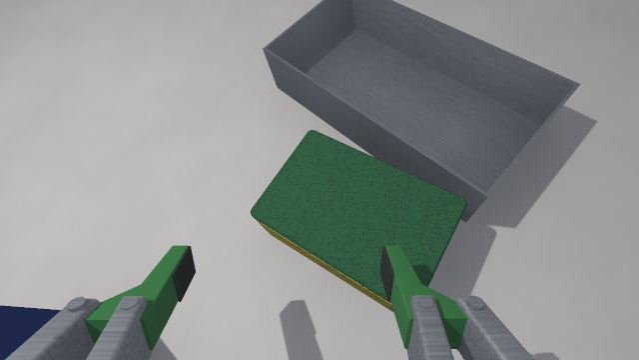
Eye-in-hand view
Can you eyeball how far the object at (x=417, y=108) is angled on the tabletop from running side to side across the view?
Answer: about 45°
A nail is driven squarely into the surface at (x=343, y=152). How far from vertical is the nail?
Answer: about 0°
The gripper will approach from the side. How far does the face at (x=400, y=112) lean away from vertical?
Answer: about 90°
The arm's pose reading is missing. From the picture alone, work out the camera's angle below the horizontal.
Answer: about 63°
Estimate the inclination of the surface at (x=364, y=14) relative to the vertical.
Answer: about 0°
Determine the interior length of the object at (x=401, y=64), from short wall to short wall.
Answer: about 6 in
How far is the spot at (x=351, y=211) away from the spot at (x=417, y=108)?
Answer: about 4 in
